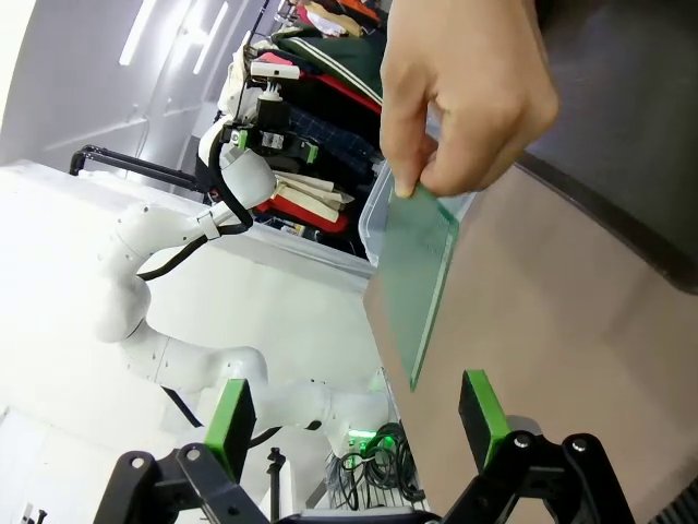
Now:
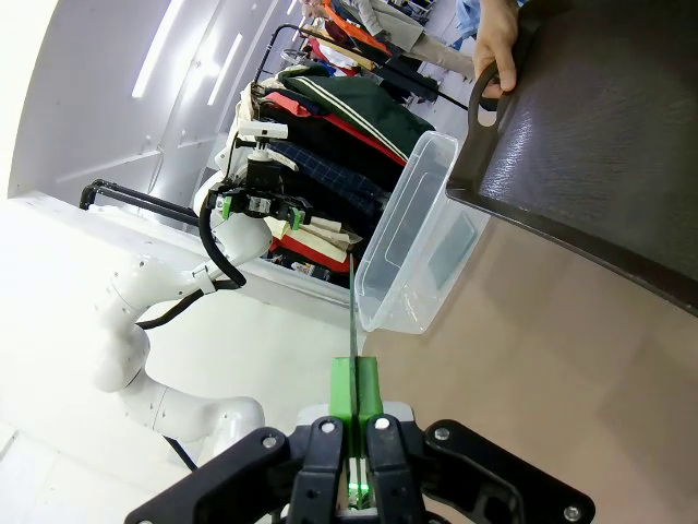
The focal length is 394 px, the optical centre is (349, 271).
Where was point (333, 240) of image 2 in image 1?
[325, 200]
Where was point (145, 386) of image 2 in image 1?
[148, 336]
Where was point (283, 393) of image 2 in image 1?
[275, 354]
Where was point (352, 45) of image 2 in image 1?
[341, 12]
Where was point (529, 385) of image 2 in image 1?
[542, 304]
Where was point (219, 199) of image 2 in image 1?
[234, 132]
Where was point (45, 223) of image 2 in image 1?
[35, 190]
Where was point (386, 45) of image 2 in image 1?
[376, 11]
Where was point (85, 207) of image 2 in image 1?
[75, 173]
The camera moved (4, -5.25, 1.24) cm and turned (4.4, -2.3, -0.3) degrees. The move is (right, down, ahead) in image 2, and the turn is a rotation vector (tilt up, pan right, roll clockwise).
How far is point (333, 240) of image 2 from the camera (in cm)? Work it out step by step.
Match in image 1: (325, 200)
Lens distortion: small
With the camera's turn undone = (325, 200) rotated by (-4.4, 2.3, 0.3) degrees = (341, 231)
Shift in y = 231 - 240 = -9 px, too small to triangulate
Estimated depth ≈ 191.5 cm
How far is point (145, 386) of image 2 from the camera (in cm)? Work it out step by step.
Match in image 1: (148, 336)
Lens distortion: too large to triangulate
Estimated depth ≈ 72.6 cm
